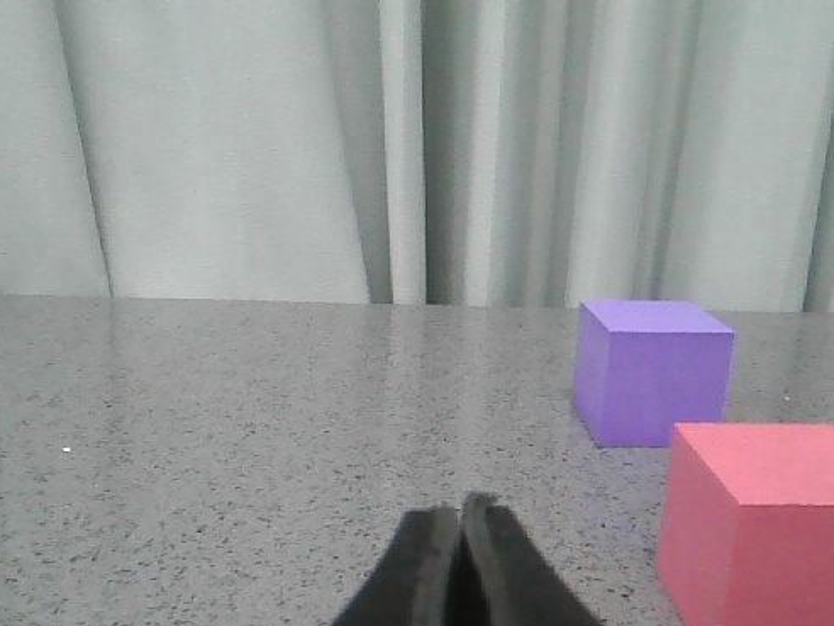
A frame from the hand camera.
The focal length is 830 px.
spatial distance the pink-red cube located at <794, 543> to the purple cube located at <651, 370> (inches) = 6.6
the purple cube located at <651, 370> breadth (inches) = 3.1
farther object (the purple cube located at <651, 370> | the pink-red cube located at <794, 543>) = purple cube
